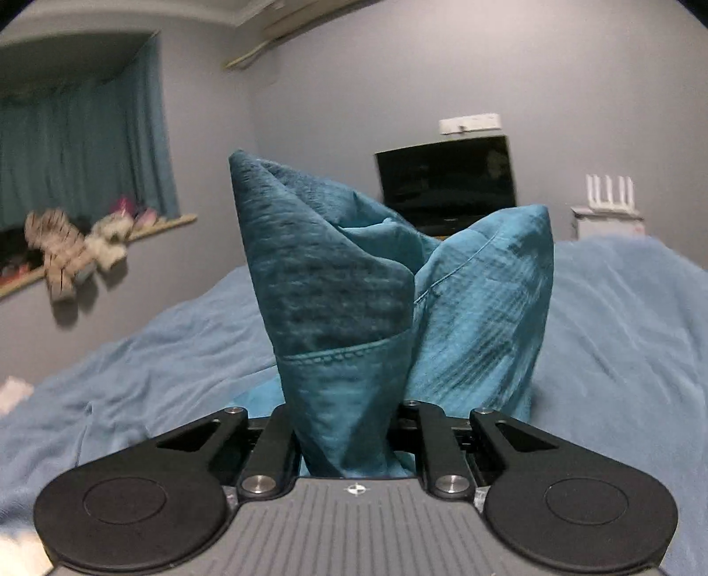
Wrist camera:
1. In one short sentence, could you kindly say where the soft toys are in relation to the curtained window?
The soft toys are on the ledge below the curtained window.
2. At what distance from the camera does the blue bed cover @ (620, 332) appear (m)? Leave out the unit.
0.39
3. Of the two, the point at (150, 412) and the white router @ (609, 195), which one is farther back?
white router @ (609, 195)
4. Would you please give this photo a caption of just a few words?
Gripper holding up teal fabric in a bedroom
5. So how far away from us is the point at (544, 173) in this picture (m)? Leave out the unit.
1.43
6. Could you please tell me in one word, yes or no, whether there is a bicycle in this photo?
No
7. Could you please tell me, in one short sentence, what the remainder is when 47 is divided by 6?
The remainder is 5 when 47 is divided by 6.
